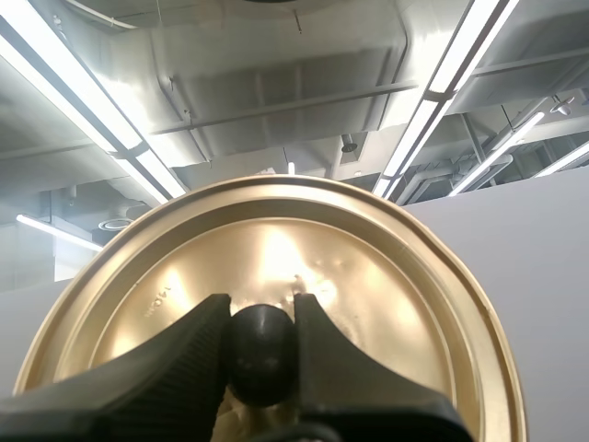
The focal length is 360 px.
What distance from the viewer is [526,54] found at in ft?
7.19

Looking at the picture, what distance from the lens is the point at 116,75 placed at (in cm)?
176.2

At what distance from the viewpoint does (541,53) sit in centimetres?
221.5

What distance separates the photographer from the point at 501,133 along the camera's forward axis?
3964mm

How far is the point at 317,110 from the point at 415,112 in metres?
0.66

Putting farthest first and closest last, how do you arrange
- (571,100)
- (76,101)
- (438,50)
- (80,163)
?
1. (571,100)
2. (80,163)
3. (438,50)
4. (76,101)

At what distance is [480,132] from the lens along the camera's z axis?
13.524ft

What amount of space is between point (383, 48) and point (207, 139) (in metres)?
1.27

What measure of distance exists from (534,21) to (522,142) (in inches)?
71.25

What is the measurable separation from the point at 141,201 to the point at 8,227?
47.55 inches

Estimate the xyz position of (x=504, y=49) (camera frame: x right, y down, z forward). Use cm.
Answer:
(121.2, -101.8, 210.9)

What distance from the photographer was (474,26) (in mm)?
1653

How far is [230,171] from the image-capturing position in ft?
11.16

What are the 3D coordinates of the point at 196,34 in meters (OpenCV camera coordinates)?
(-0.488, -0.865, 1.654)

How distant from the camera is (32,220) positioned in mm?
2785

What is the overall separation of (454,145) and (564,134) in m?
1.02

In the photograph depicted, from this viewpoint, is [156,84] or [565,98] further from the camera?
[565,98]

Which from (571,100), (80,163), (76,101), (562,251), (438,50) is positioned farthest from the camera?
(571,100)

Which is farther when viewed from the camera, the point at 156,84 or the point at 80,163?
the point at 80,163

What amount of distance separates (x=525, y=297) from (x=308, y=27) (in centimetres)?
171.1

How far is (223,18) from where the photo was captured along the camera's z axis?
1603 mm

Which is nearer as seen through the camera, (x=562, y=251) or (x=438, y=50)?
(x=562, y=251)

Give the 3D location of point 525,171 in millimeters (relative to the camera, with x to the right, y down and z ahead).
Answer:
(2701, -584, 4283)
